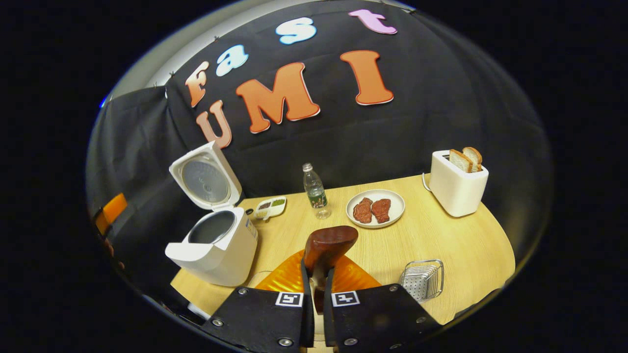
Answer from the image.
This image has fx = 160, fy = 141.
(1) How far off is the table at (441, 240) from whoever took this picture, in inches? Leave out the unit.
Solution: 11.0
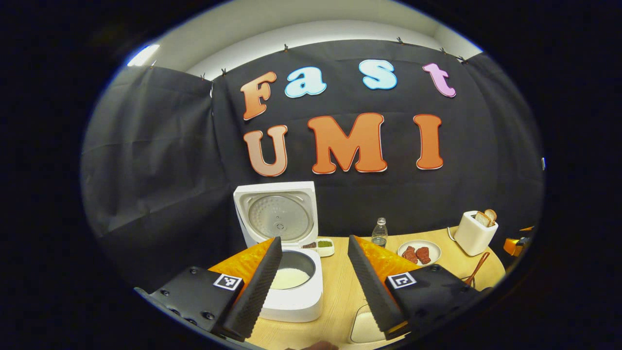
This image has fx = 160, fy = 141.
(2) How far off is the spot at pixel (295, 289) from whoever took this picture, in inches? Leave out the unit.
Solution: 10.6
